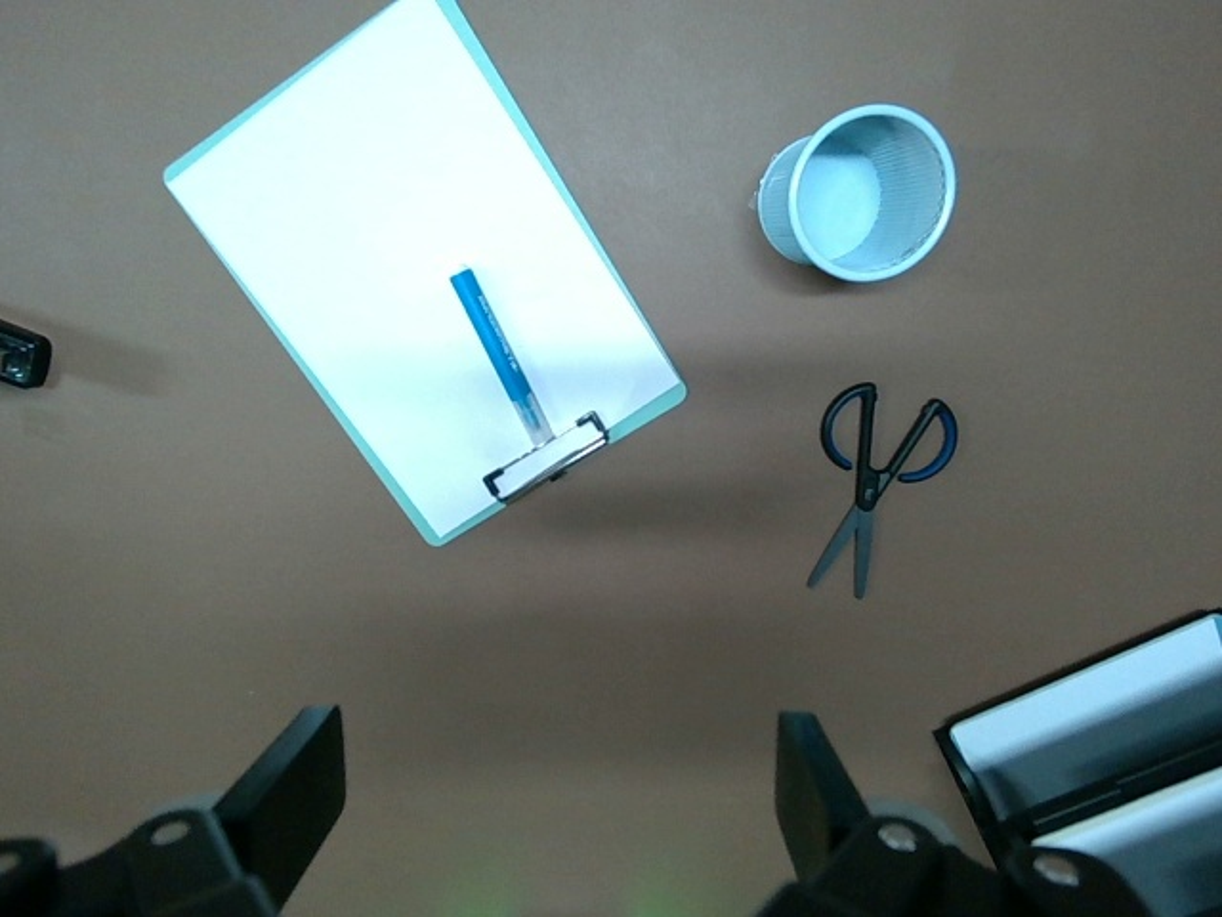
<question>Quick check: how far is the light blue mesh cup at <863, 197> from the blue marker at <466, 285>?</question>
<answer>Roughly 26.6 cm in a straight line.</answer>
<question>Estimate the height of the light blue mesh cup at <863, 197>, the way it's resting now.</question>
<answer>Its top is 9.9 cm up.</answer>
